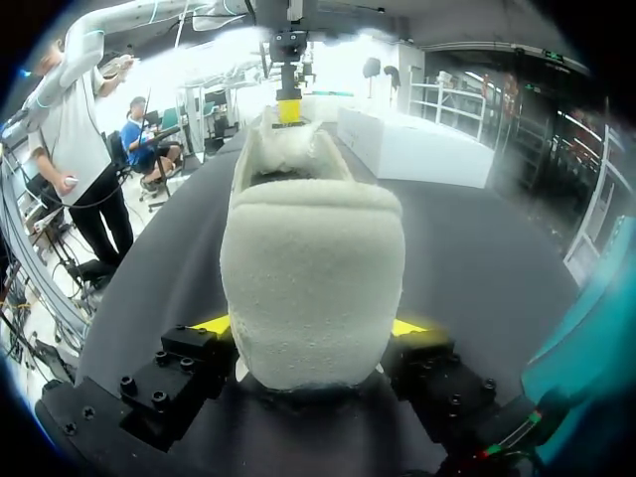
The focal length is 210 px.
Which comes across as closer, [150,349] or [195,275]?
[150,349]

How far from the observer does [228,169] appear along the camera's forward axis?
0.389 m

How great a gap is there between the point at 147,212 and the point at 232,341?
7.977ft

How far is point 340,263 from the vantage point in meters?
0.061

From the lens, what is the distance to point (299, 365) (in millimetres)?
73

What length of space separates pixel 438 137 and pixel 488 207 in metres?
0.160

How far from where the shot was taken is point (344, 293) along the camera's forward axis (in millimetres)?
64

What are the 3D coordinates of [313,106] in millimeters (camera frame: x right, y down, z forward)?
(9, -662, 883)

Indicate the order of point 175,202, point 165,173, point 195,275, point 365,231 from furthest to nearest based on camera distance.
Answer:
1. point 165,173
2. point 175,202
3. point 195,275
4. point 365,231

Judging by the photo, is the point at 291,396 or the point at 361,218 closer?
the point at 361,218

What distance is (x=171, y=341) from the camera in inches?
2.42

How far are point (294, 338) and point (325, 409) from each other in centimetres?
6.6

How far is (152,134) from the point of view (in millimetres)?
1364

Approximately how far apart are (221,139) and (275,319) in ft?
8.615

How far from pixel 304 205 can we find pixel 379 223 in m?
0.023

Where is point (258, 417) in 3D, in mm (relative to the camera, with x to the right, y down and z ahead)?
(-31, 104, 88)

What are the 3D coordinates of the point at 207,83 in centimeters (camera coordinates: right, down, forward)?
(-90.9, -137.1, 127.4)

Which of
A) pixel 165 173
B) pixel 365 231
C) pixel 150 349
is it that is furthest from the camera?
pixel 165 173

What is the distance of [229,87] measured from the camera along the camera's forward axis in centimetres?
237.9

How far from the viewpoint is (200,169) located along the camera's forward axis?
1.352 ft

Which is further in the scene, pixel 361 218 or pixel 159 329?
pixel 159 329

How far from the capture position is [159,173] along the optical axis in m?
1.844

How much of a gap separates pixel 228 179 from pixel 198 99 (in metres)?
2.112
